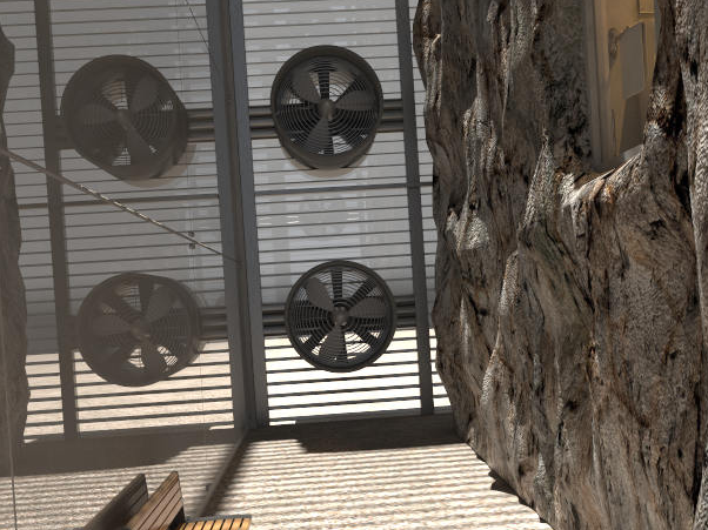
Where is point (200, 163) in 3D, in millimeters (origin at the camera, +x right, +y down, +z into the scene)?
(-1627, -1070, 11223)

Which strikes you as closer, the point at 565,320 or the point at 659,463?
the point at 659,463

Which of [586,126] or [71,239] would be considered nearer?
[71,239]

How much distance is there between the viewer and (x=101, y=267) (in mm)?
5730

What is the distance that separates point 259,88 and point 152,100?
8431 millimetres

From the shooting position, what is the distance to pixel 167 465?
24.6 feet

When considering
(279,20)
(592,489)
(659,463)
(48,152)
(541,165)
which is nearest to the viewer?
(48,152)

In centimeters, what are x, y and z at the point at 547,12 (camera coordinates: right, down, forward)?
(128, -167, 693)

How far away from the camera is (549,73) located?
6.92 metres

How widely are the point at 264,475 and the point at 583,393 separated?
534 cm

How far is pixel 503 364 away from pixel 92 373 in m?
5.01

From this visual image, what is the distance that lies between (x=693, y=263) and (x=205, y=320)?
646 centimetres

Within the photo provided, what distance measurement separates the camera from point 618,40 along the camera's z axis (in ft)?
21.4

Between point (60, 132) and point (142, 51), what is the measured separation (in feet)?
9.50

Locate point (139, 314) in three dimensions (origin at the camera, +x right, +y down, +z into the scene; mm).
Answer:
(-1386, 322, 6798)

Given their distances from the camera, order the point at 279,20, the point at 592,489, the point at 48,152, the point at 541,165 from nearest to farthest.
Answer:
the point at 48,152 → the point at 592,489 → the point at 541,165 → the point at 279,20

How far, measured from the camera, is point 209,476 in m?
10.1

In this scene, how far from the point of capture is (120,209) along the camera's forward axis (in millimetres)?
6412

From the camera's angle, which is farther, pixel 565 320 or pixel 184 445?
pixel 184 445

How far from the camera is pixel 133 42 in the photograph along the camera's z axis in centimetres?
736

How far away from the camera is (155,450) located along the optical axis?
7.05 m

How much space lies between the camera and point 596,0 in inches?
259

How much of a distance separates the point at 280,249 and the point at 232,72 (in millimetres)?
2789
